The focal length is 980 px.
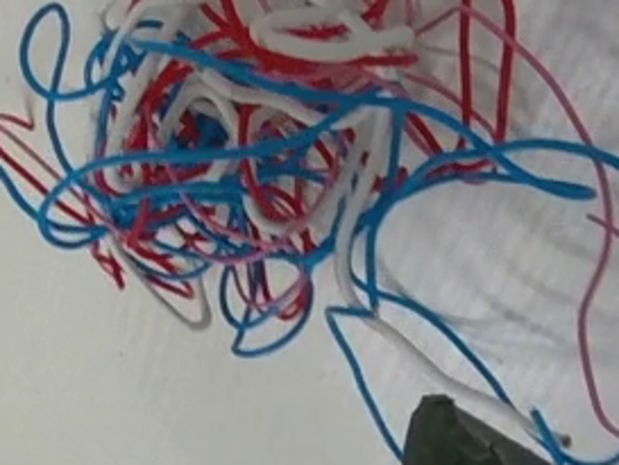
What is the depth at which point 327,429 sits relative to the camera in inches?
11.13

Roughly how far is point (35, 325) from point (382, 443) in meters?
0.128

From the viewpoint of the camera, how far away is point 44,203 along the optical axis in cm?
28.8

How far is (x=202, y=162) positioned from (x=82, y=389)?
5.17 inches

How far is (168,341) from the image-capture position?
0.973ft

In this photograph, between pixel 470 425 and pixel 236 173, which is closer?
pixel 470 425

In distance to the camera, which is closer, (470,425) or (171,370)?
(470,425)

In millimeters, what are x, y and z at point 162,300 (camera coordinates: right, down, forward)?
(-45, 20, 289)

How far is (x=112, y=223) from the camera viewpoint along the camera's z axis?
27.1 centimetres

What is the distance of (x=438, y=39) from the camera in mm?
210

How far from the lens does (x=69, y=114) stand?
0.882ft

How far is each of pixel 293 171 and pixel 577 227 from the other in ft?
0.206

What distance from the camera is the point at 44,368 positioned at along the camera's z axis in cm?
33.4

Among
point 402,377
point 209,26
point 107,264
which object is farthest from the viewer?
point 107,264

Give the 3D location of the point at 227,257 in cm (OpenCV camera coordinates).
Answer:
(-2.3, 0.7, 26.1)

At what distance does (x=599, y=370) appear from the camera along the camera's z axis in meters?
0.231

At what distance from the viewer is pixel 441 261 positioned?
0.778 ft

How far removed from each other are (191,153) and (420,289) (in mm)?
65

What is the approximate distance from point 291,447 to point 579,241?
4.62 inches

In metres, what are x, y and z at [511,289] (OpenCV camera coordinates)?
(0.045, 0.013, 0.232)

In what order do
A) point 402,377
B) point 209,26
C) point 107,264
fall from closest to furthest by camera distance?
point 209,26, point 402,377, point 107,264
